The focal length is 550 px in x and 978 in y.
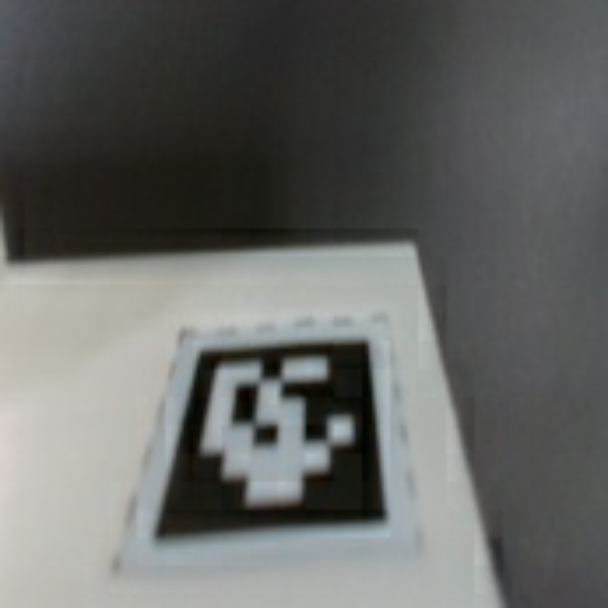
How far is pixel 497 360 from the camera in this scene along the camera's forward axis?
0.437 ft

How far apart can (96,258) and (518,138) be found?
0.093m

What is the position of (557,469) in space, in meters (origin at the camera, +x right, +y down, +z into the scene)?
(0.065, 0.024, 0.141)

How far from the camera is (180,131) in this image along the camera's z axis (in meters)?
0.116

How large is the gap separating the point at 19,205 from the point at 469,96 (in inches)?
3.74

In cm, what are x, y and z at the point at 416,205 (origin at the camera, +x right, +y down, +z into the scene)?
(2.5, -1.3, 12.4)

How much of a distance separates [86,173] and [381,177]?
62 millimetres

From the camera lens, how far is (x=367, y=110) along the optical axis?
0.389 ft

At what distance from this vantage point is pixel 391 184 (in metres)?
0.122

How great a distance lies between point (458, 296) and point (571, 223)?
0.029 metres

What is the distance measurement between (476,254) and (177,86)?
7.0cm

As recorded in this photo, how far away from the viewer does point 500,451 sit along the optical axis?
0.138 m

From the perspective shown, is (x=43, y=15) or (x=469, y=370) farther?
(x=469, y=370)

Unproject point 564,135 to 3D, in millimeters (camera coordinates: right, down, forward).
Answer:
(60, -22, 124)

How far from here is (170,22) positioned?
0.111m

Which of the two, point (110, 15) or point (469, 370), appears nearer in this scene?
point (110, 15)

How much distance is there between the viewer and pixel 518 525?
14.3 cm

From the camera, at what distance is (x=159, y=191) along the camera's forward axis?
11.8 cm

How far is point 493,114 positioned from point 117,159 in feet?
0.265

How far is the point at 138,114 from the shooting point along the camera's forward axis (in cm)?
11.4
